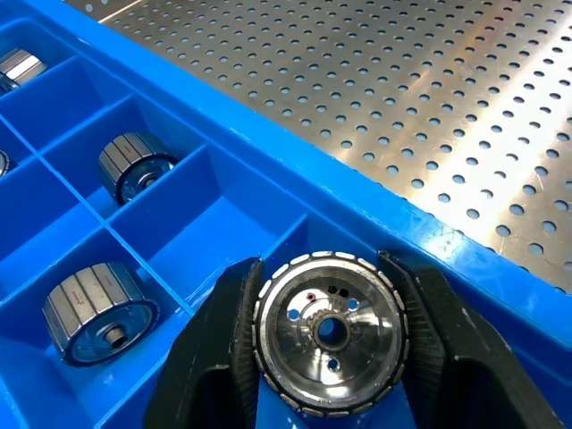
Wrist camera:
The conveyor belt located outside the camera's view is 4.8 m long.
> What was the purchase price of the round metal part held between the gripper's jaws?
Cannot be determined from the photo.
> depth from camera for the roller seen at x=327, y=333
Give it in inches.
About 4 in.
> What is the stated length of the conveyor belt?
4.8 m
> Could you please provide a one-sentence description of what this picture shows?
A black gripper holds a round metal part above a blue compartmented container holding similar cylindrical parts, beside a perforated metal surface.
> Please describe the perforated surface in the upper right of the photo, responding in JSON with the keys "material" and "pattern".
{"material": "metal", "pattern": "round holes"}
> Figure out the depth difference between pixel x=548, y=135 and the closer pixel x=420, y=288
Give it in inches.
About 5 in.
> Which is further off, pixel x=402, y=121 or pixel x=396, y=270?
Pixel x=402, y=121.
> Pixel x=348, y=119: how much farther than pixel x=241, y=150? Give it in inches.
About 3 in.
